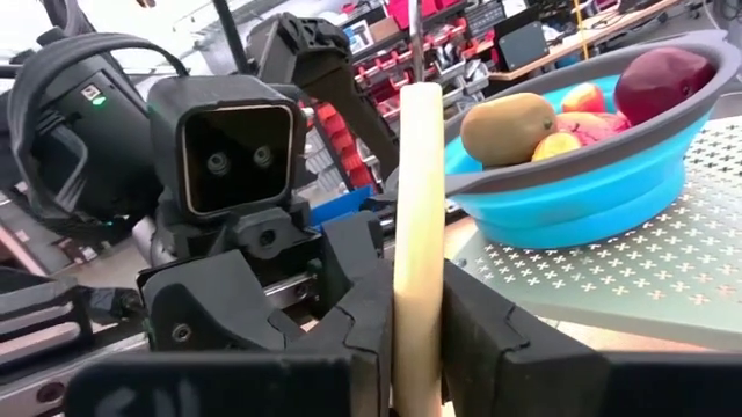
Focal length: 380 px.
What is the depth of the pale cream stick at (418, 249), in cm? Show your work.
Real size ≈ 1.0 cm
Endpoints: (395, 249), (443, 250)
Apparent size = √((443 - 395)² + (250 - 249)²) = 48 px
Distance = focal length × real size / apparent size = 380 × 1.0 / 48 = 7.9 cm
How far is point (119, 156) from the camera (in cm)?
17.2
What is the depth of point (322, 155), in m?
2.739
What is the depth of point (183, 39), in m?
4.314
